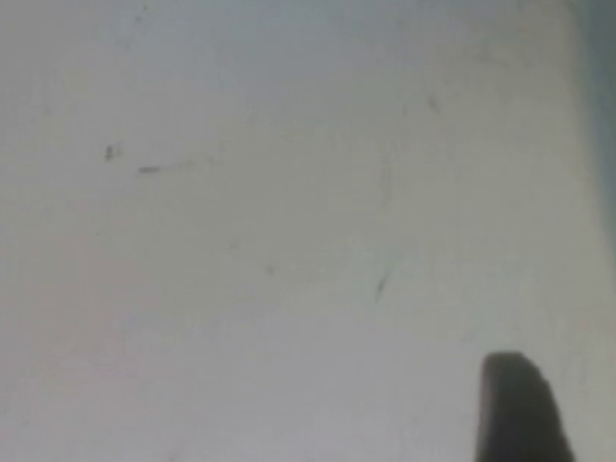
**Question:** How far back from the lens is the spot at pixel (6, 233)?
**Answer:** ~254 mm

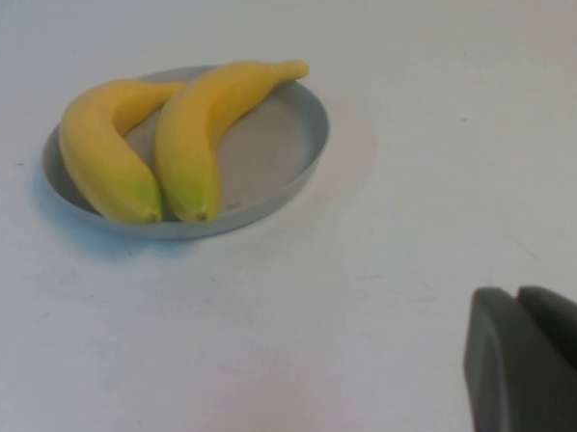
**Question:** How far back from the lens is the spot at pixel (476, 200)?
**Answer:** ~352 mm

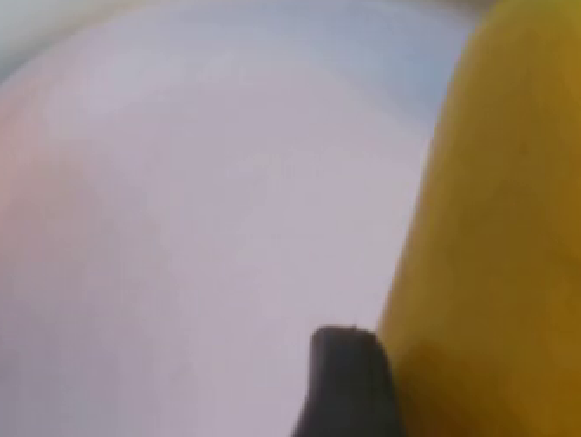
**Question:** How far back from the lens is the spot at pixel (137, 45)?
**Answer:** ~237 mm

